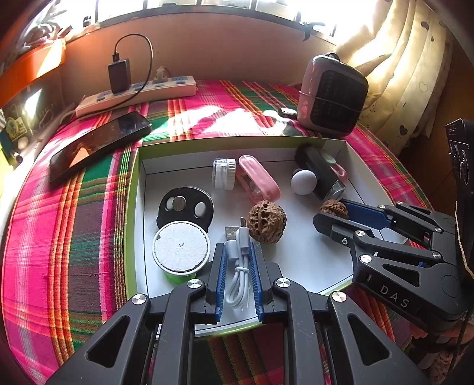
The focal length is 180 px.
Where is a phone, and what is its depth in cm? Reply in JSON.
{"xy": [130, 127], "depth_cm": 20.1}
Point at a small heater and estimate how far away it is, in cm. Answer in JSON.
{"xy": [333, 94], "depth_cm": 21.6}
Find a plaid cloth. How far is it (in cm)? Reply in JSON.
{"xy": [83, 225], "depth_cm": 12.4}
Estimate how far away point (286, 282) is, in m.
0.079
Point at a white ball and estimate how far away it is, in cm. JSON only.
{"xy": [303, 181], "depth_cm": 16.5}
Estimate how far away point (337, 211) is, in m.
0.144
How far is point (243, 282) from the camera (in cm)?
11.4
